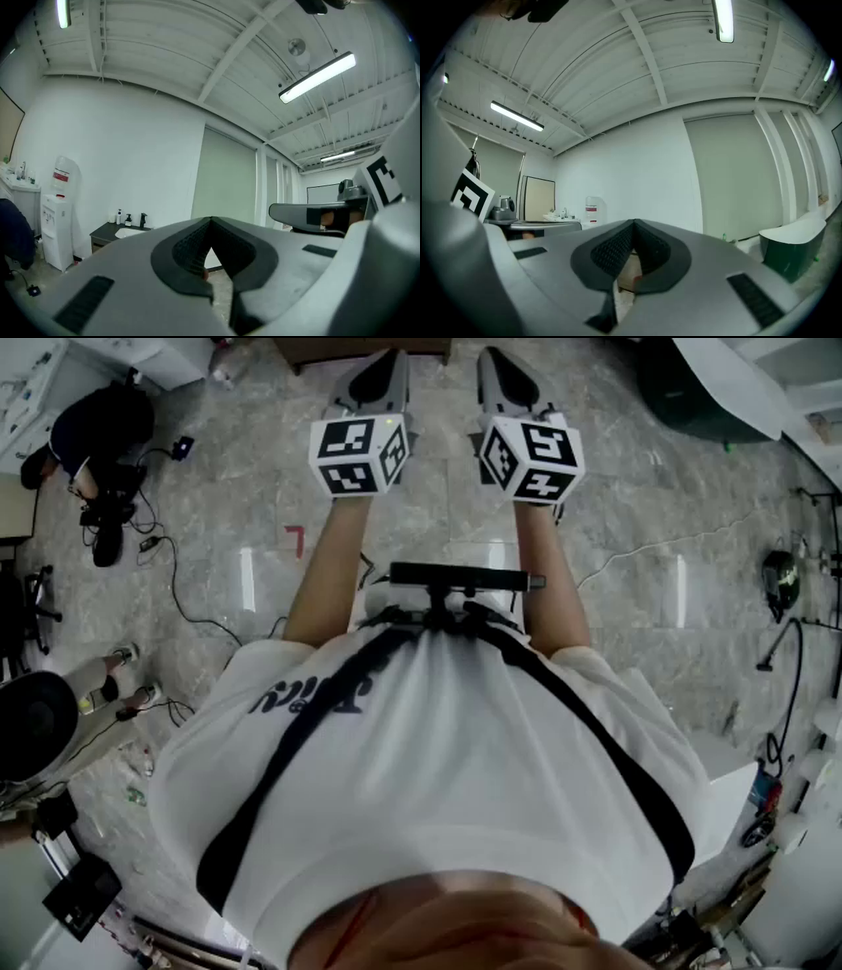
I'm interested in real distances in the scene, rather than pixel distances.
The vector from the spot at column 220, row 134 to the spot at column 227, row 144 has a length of 0.2m.
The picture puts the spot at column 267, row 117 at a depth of 1.8m.
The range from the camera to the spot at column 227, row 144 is 2.0m.
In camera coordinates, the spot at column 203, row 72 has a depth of 1.2m.
